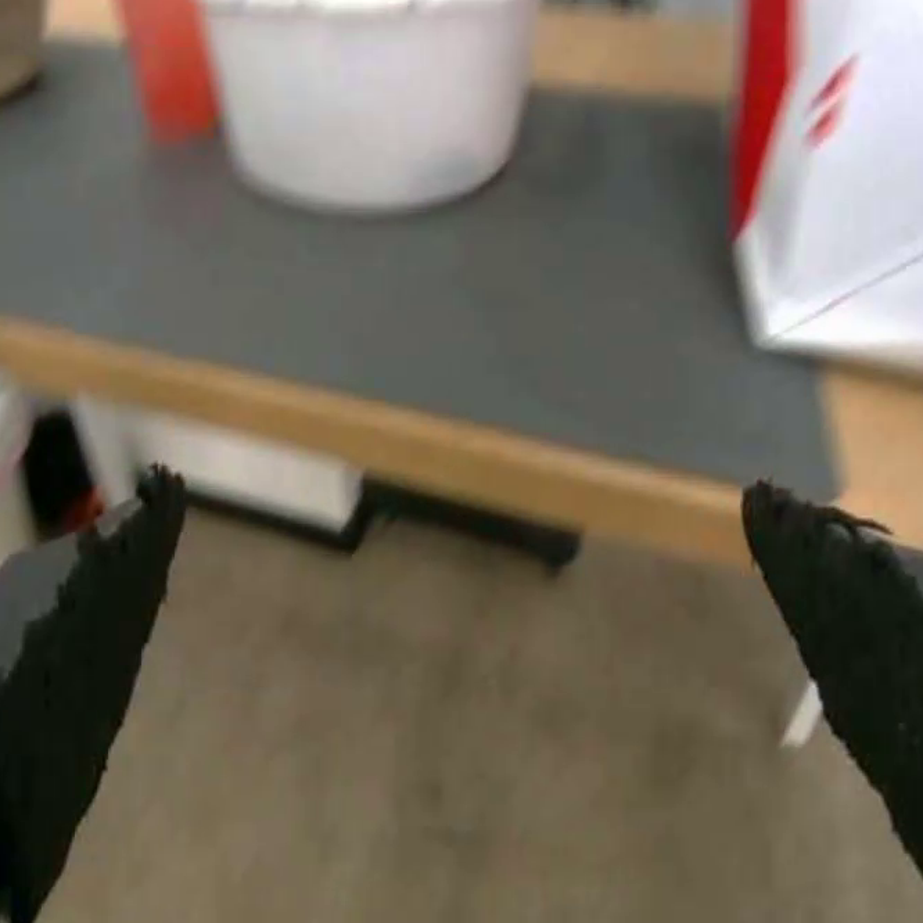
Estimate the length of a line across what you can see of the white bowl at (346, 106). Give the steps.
Physical span ≈ 18.8 cm
Edge pixels: (219, 106), (524, 106)
Span in the image = 524 - 219 = 305 px
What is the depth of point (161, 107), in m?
0.485
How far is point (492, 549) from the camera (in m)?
1.371
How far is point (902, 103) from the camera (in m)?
0.251
